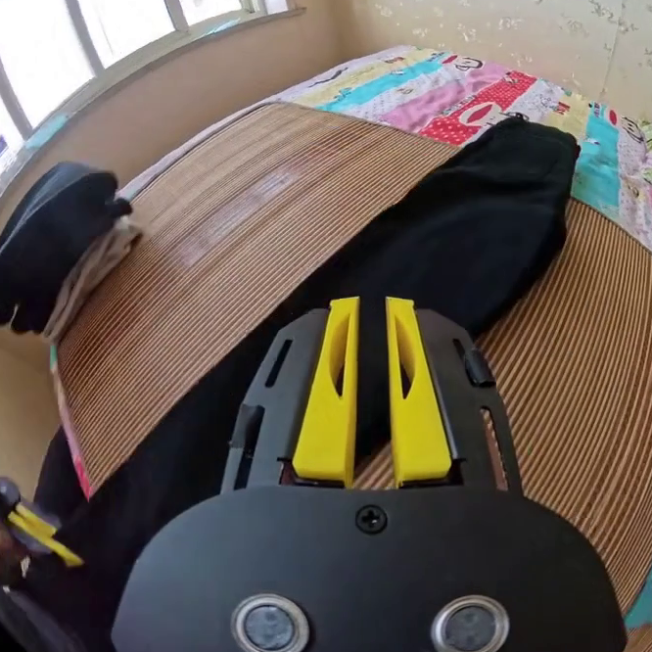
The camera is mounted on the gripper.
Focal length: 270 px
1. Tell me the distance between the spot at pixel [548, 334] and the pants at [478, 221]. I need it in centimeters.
17.2 centimeters
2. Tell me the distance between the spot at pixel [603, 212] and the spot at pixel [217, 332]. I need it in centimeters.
64.6 centimeters
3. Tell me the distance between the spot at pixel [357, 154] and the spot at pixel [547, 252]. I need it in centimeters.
38.9 centimeters
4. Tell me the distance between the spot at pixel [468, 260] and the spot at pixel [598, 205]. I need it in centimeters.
33.0 centimeters
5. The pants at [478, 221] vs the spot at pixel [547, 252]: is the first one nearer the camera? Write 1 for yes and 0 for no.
0
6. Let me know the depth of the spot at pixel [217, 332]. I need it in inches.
13.9 inches
